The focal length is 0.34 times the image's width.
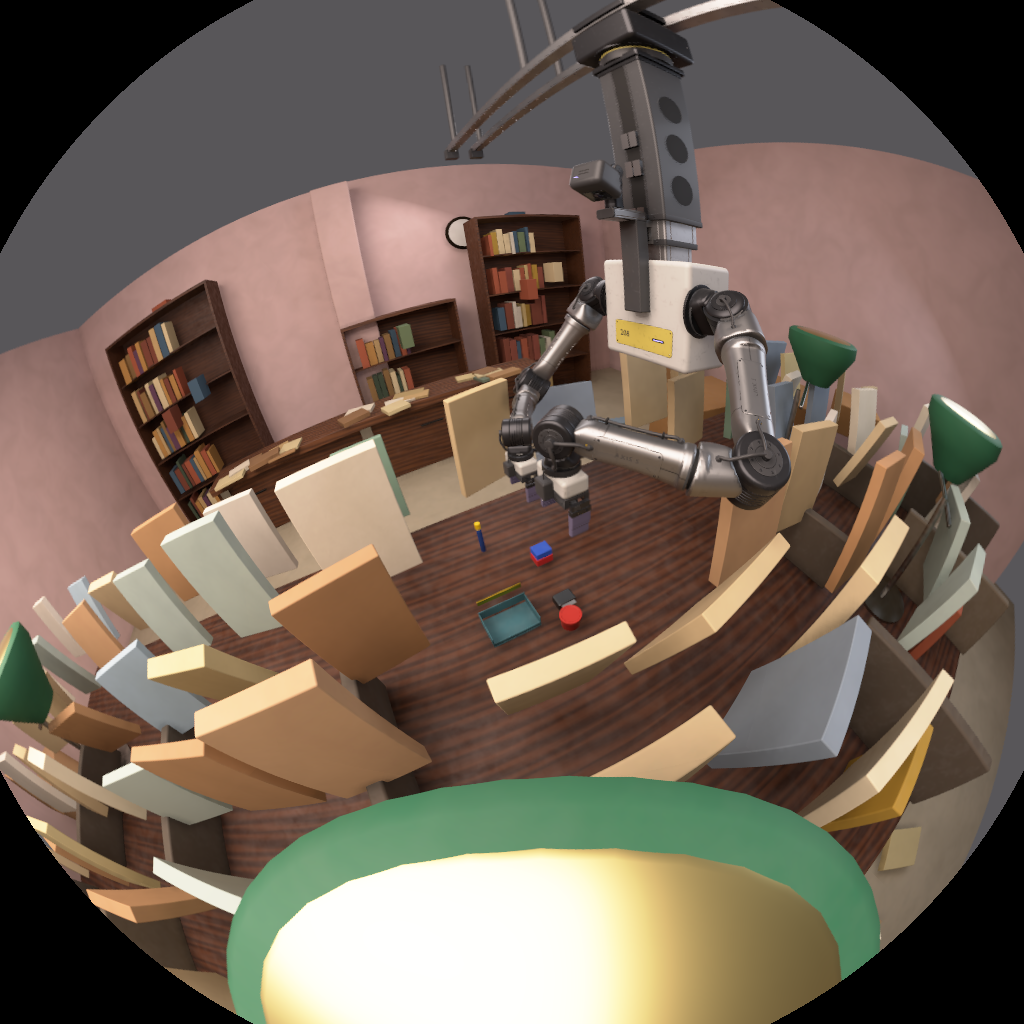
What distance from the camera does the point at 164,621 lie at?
66.3cm

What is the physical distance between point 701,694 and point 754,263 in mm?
3793

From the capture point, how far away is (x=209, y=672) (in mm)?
385

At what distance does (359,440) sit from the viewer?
283.1 centimetres

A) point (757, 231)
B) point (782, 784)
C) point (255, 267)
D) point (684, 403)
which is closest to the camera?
point (782, 784)

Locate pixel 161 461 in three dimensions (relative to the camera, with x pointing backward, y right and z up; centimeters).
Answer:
(-246.0, -400.3, 57.7)

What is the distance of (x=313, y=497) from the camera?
704 mm

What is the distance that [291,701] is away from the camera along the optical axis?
0.281m

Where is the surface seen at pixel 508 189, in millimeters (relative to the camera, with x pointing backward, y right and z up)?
(-2943, -43, 3970)

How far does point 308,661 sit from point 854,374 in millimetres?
3828

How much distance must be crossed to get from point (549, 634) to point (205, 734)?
0.854 m

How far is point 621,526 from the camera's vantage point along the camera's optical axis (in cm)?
123.7

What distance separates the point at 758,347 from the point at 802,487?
0.567 meters

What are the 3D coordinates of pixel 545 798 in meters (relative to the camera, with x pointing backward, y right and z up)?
(-0.112, 0.014, -0.122)

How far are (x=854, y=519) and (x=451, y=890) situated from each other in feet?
6.109

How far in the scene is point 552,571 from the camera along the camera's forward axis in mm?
1119

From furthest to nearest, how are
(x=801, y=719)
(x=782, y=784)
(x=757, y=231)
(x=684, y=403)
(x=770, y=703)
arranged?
(x=757, y=231), (x=684, y=403), (x=782, y=784), (x=770, y=703), (x=801, y=719)

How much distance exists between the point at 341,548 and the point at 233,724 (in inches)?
23.24

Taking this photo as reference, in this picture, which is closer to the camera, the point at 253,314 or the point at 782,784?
the point at 782,784

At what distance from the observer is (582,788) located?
0.115 m

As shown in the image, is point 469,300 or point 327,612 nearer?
point 327,612

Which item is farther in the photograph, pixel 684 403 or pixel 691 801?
pixel 684 403

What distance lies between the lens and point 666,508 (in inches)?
50.30
